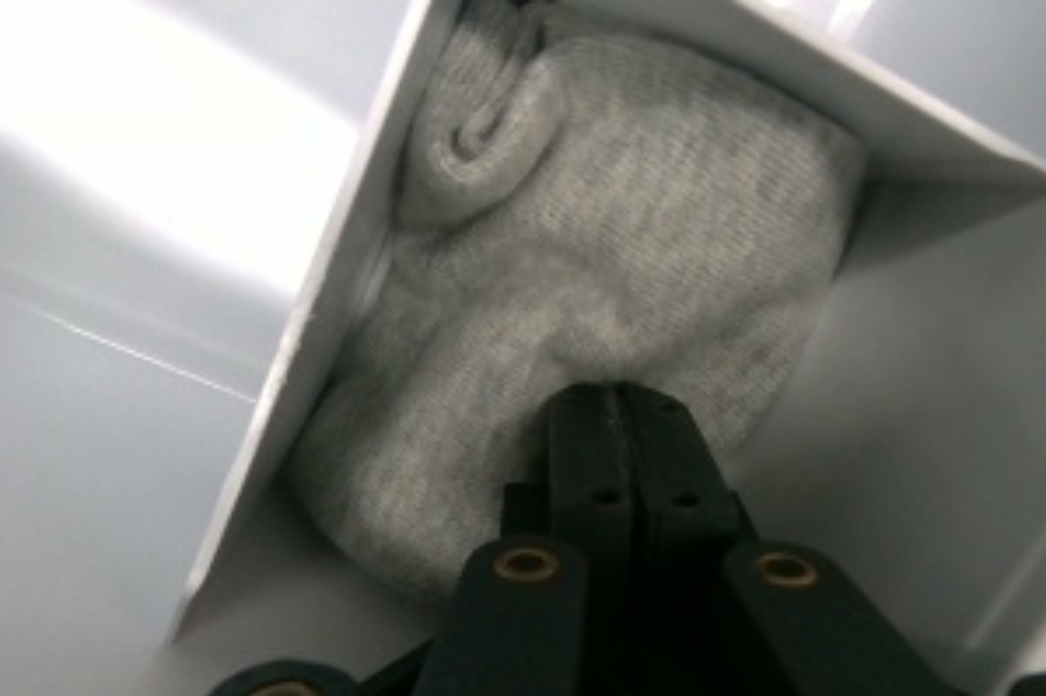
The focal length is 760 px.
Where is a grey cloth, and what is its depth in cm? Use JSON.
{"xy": [624, 211], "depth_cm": 8.7}
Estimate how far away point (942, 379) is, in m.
0.078
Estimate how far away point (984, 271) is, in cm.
7.7
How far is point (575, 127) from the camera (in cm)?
8.7
